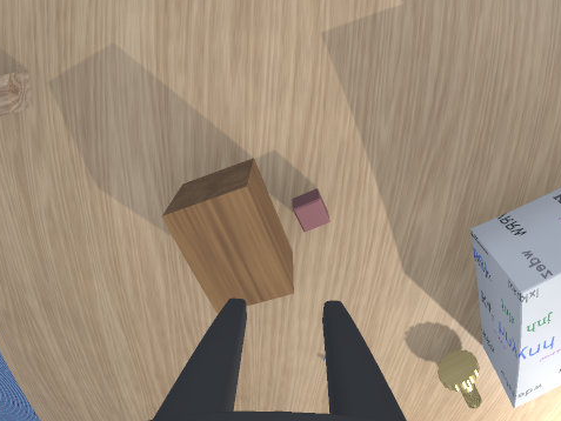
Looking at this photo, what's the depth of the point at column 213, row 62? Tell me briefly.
About 204 millimeters from the camera.
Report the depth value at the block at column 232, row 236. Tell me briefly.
About 200 millimeters from the camera.
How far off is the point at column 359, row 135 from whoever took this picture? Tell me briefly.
The depth is 222 millimeters.
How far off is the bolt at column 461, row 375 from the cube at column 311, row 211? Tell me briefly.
It's about 211 millimeters.
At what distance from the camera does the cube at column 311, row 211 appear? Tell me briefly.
It's about 225 millimeters away.
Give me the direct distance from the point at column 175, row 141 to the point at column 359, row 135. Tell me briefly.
Roughly 114 millimeters in a straight line.
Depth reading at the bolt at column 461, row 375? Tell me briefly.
It's roughly 280 millimeters from the lens.
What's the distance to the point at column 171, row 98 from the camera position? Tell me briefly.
213 millimeters, roughly.
